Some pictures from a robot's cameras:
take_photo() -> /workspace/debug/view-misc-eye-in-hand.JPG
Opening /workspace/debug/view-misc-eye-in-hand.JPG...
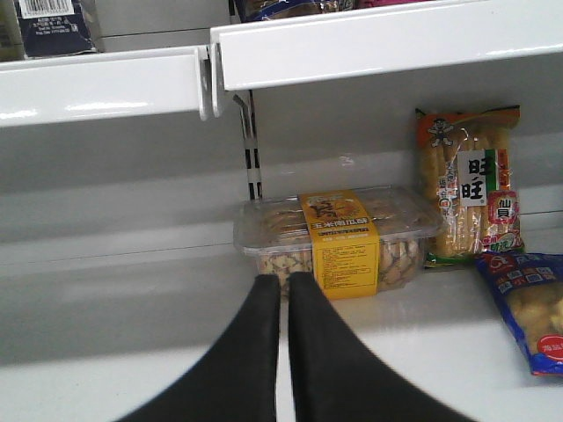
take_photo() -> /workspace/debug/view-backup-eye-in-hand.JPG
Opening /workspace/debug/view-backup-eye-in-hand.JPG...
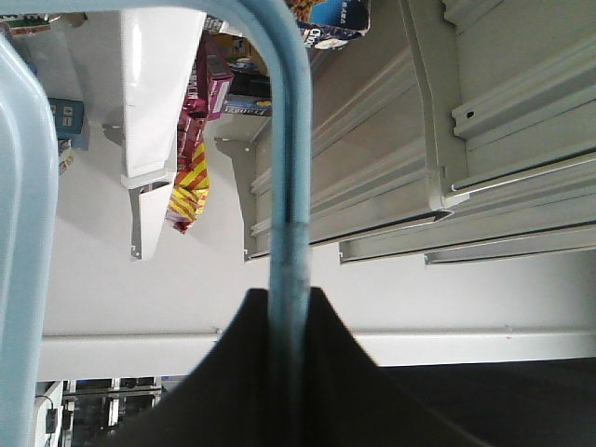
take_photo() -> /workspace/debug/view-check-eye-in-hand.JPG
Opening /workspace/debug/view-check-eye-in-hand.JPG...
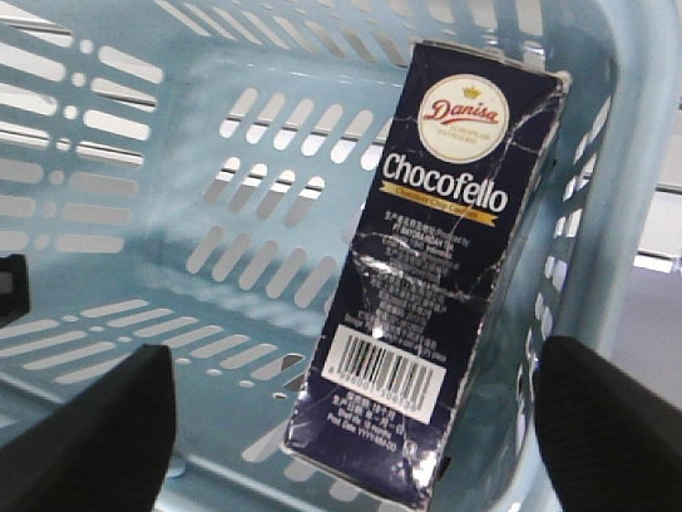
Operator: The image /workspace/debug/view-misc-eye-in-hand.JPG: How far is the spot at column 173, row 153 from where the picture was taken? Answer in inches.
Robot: ~23.4 in
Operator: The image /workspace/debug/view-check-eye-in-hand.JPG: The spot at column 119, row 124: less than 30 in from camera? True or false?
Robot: true
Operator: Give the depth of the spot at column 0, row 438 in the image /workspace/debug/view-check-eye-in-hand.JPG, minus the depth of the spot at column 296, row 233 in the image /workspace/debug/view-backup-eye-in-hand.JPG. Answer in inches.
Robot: 4.4 in
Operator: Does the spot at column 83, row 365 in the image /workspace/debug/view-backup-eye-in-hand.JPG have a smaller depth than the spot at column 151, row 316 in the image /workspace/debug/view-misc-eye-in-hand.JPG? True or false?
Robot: false
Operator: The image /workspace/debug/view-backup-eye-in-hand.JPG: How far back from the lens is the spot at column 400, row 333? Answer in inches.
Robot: ~61.3 in
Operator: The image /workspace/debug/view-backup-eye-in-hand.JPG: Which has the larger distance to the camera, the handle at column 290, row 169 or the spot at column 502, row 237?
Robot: the spot at column 502, row 237
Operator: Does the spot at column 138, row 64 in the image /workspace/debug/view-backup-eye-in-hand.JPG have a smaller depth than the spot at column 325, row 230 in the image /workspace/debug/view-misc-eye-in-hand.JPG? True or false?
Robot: true
